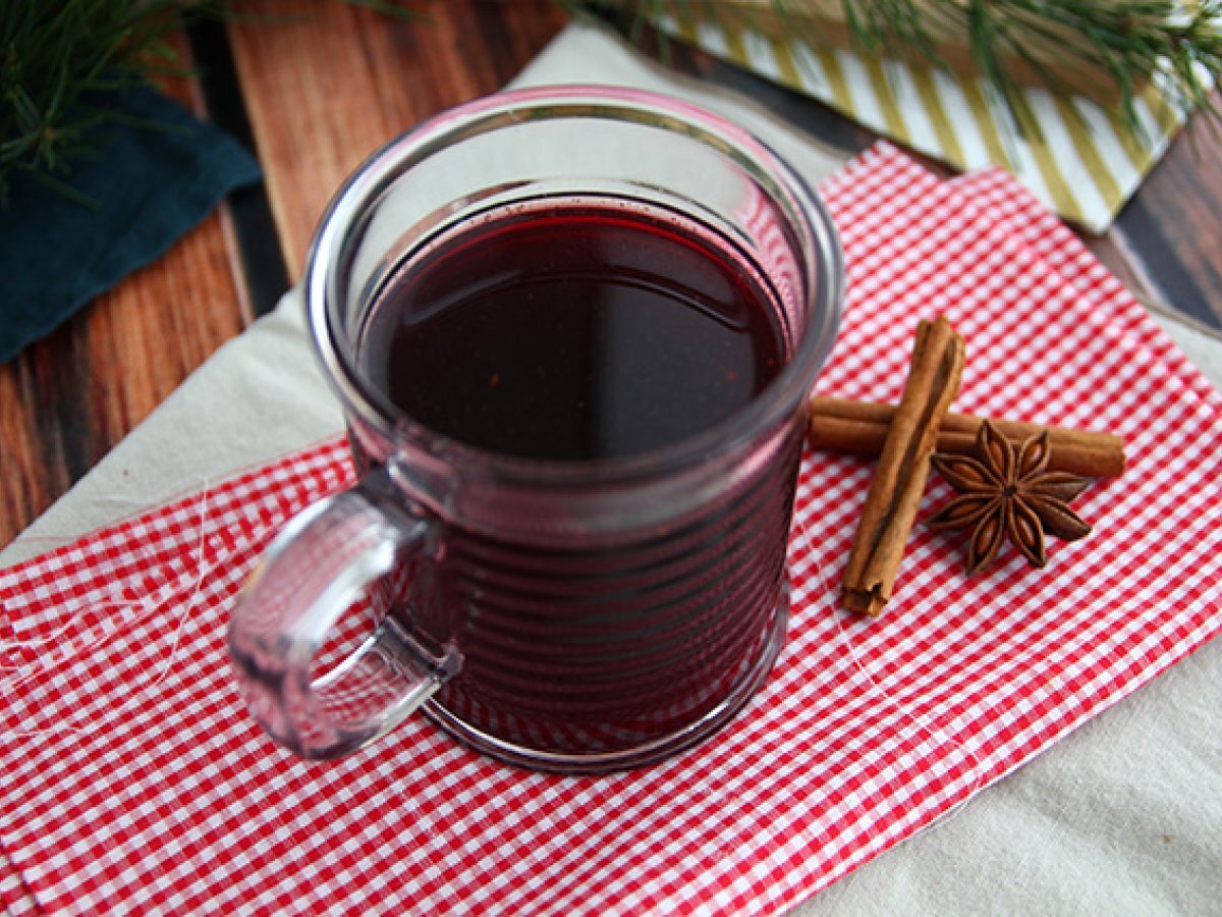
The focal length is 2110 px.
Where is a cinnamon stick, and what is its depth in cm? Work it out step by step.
Location: (960, 435)
Endpoints: (812, 418), (1122, 454)
Size in the image = sqrt((1122 - 812)^2 + (454 - 418)^2) = 312 px
Actual size ≈ 6.1 cm
Distance from the camera = focal length * actual size / size in the image = 2110 * 6.1 / 312 = 41.3 cm
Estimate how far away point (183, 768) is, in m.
0.368
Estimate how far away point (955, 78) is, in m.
0.498
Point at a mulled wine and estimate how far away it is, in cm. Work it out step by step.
Location: (574, 334)
Endpoints: (366, 341), (780, 326)
Size in the image = sqrt((780 - 366)^2 + (341 - 326)^2) = 414 px
Actual size ≈ 6.8 cm
Distance from the camera = focal length * actual size / size in the image = 2110 * 6.8 / 414 = 34.7 cm
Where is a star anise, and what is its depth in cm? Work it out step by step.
Location: (1008, 497)
Endpoints: (934, 466), (1089, 526)
Size in the image = sqrt((1089 - 934)^2 + (526 - 466)^2) = 166 px
Actual size ≈ 3.1 cm
Distance from the camera = focal length * actual size / size in the image = 2110 * 3.1 / 166 = 39.4 cm
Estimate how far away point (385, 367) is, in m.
0.343
